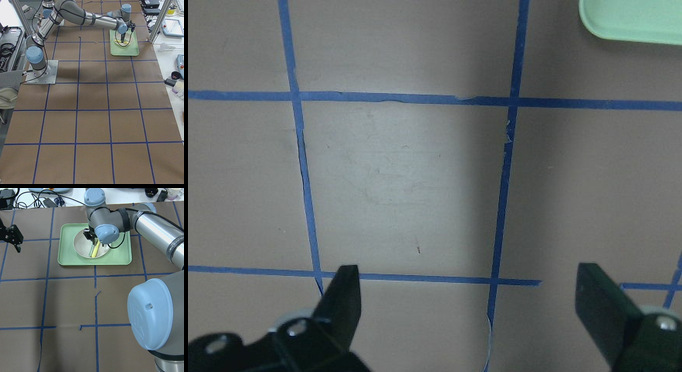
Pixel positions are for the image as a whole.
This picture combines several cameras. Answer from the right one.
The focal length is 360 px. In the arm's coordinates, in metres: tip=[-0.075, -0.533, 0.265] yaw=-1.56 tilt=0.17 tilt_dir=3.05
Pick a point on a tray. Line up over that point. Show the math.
Tray: pixel (632, 20)
Going straight down, the gripper lands at: (459, 132)
Error right in the image: about 0.172 m
Error up in the image: about 0.111 m
Image right, in the arm's axes = (cos(yaw), sin(yaw)) = (cos(-1.56), sin(-1.56)) = (0.011, -1.000)
Image up, in the arm's axes = (-sin(yaw), cos(yaw)) = (1.000, 0.011)
Move = error right * image right + error up * image up = 0.172 * (0.011, -1.000) + 0.111 * (1.000, 0.011) = (0.113, -0.171) m
Goal = tip + move = (-0.075, -0.533) + (0.113, -0.171) = (0.038, -0.704) m
Length of the move = sqrt(0.113^2 + (-0.171)^2) = 0.205 m
Already lined up (within 0.02 m)? 0.205 >= 0.02, so no
